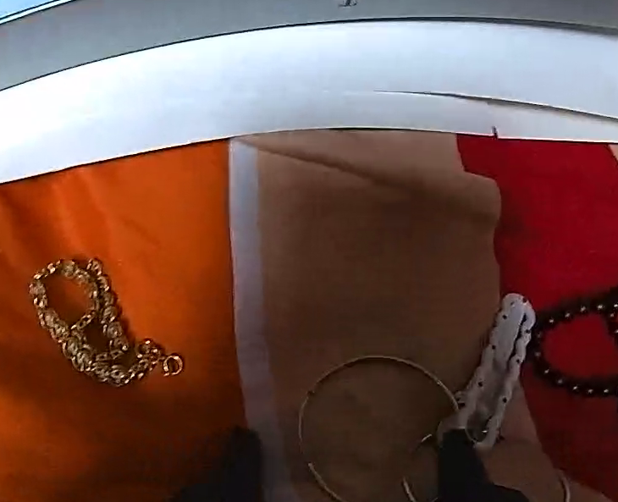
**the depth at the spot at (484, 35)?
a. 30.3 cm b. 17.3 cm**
b. 17.3 cm

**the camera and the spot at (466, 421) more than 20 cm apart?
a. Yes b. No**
b. No

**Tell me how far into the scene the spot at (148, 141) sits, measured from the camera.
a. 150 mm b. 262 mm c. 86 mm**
a. 150 mm

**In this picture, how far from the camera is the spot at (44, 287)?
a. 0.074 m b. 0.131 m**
b. 0.131 m

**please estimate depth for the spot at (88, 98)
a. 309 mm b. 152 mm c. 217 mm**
b. 152 mm

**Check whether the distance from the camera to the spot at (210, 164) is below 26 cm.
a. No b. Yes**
b. Yes

